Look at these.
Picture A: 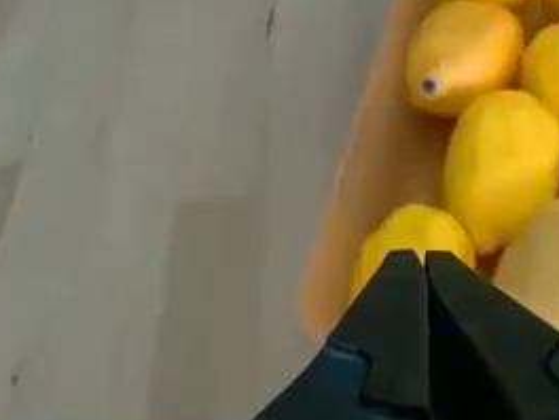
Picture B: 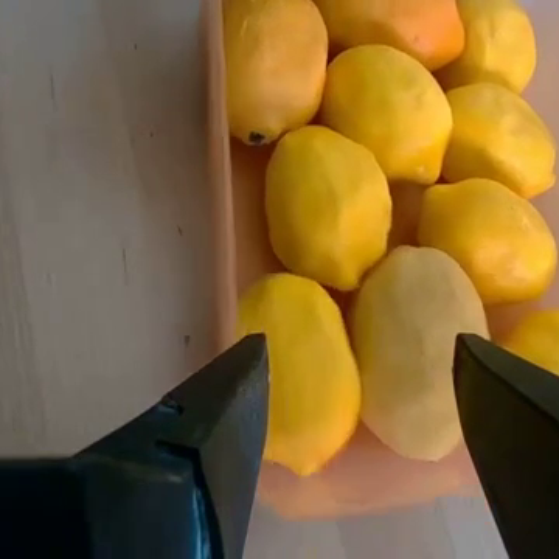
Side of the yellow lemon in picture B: right.
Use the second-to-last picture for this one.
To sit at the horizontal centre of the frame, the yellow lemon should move left.
